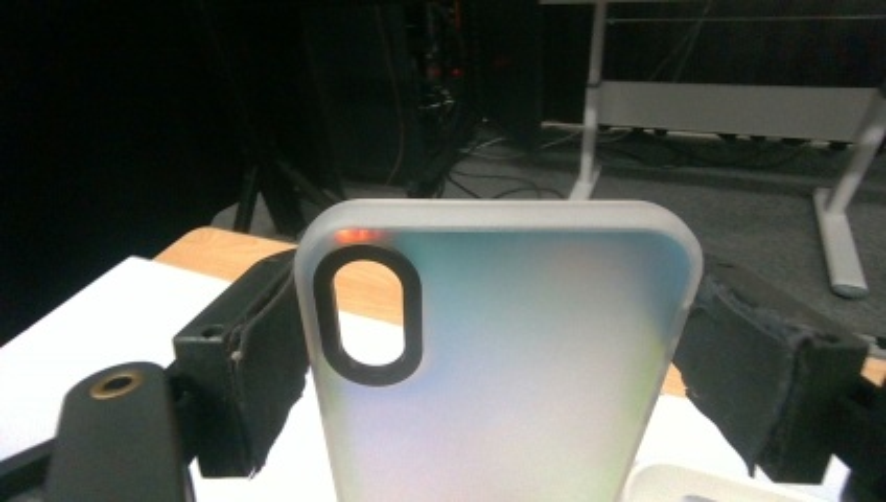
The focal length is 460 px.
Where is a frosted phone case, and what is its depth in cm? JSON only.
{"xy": [502, 415], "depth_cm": 8.9}
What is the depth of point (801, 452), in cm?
6.9
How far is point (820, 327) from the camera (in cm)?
6.5
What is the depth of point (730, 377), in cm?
7.6
